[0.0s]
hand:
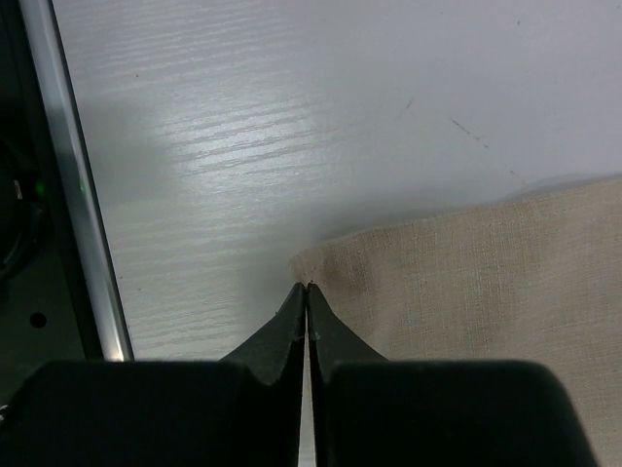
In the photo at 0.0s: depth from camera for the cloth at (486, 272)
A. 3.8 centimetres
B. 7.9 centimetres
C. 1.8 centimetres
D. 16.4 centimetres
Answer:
D.
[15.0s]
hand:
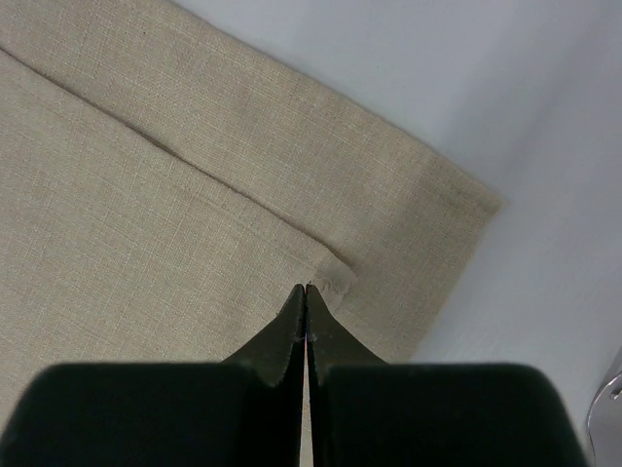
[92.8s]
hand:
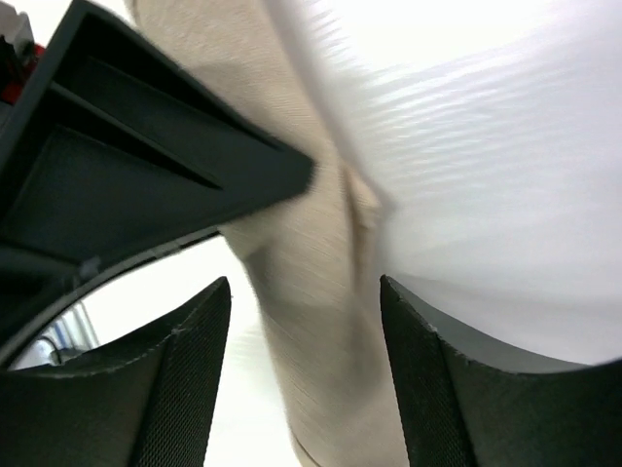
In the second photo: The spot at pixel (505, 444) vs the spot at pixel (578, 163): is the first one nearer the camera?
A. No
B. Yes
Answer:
B.
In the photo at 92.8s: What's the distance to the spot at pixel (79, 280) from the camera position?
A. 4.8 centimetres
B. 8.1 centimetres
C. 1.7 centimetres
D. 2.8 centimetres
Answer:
B.
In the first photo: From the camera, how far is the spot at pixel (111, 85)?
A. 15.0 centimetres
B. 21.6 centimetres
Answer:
A.
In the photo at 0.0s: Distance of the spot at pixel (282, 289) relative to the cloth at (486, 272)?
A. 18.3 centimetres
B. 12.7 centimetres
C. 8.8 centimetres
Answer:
C.
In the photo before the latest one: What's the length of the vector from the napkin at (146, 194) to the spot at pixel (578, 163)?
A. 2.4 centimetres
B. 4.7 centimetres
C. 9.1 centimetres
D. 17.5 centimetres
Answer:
D.
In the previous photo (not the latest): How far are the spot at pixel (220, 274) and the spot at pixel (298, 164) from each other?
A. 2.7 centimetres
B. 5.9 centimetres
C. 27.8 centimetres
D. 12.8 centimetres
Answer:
B.
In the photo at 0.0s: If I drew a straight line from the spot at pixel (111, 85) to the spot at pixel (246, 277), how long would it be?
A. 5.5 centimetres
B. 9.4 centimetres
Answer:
B.
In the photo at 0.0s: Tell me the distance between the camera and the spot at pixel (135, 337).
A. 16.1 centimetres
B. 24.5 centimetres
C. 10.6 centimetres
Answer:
A.
